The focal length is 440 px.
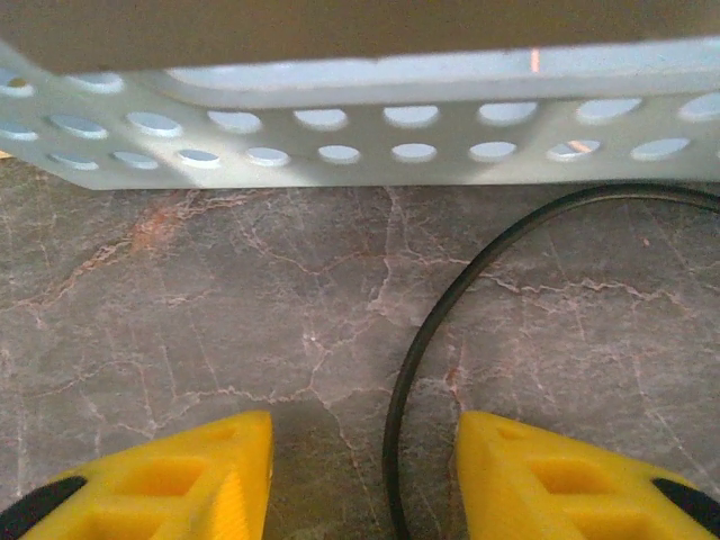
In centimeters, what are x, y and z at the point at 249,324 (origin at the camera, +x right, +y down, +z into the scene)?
(-2.8, 1.4, 10.6)

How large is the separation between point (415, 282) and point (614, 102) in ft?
0.178

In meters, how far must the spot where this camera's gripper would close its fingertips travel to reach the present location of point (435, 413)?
0.016

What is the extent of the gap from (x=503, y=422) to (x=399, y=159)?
5.4 cm

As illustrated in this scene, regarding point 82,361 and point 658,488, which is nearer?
point 658,488

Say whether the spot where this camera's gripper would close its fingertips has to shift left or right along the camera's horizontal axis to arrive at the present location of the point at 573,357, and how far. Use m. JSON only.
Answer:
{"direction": "right", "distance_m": 0.045}

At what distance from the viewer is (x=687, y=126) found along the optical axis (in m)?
0.068

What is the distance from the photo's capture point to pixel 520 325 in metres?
0.097

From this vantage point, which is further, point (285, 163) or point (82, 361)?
point (82, 361)

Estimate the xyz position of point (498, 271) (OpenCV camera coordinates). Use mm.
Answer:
(31, 1, 100)

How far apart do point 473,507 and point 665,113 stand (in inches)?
2.92

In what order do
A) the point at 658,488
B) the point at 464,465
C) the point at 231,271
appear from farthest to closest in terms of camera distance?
the point at 231,271 → the point at 464,465 → the point at 658,488

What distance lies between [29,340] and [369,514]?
97 mm

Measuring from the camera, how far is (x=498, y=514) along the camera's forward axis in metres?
0.068

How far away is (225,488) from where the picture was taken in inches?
2.53

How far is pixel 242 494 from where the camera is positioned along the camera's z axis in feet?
0.237

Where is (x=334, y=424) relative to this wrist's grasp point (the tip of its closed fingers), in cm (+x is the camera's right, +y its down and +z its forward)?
(-0.7, 0.0, 0.5)

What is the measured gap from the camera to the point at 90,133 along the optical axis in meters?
0.079

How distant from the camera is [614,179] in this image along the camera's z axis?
9.9cm

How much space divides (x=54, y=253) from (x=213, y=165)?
59 mm

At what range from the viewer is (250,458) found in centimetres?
7.6

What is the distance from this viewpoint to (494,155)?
0.269 feet

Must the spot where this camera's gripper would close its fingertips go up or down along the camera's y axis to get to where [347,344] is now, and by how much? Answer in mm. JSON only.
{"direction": "up", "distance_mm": 17}

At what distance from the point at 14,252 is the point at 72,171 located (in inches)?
1.52

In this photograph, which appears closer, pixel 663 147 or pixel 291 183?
pixel 663 147

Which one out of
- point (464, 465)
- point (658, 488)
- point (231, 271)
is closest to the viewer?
point (658, 488)

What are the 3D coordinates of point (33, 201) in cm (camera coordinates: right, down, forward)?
(-9.3, -1.8, 12.2)
